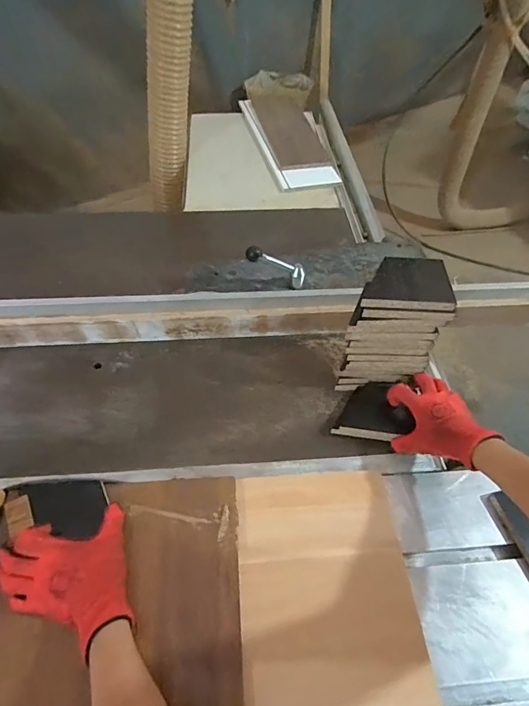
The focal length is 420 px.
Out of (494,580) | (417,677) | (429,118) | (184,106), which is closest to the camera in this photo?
(417,677)

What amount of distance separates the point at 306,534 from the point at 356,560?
0.238ft

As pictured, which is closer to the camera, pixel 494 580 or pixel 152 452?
pixel 494 580

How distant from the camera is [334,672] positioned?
19.58 inches

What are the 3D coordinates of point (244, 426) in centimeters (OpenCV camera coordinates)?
(-3.4, 12.3, 70.3)

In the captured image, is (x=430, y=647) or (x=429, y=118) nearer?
(x=430, y=647)

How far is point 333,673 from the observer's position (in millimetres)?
496

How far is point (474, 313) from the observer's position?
0.776 meters

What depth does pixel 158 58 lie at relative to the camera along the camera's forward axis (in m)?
1.009

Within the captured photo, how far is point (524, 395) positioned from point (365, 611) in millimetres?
1422

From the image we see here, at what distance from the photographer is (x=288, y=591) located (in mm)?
540

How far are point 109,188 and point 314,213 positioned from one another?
6.066 feet

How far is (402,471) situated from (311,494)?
0.160 meters

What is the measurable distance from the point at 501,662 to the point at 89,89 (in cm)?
263.6

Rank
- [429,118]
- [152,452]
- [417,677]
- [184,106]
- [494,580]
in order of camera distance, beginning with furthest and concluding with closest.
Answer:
[429,118] > [184,106] > [152,452] > [494,580] > [417,677]

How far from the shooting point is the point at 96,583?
19.44 inches

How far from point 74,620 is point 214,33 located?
240.3cm

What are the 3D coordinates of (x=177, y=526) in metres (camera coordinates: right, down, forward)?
(-0.118, 0.235, 0.568)

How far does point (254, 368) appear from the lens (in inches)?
30.31

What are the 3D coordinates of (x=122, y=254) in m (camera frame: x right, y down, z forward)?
(-0.340, -0.237, 1.003)

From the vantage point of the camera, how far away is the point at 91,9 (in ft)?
6.236

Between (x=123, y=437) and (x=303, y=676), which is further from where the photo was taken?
(x=123, y=437)

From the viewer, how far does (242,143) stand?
1291 millimetres
